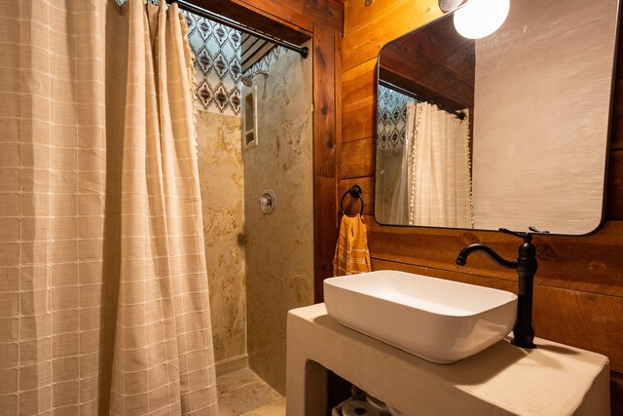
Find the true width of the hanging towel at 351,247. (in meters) 0.15 m
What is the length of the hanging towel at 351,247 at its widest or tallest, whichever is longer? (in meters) 0.26 m
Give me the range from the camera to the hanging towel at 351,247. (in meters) 1.53 m
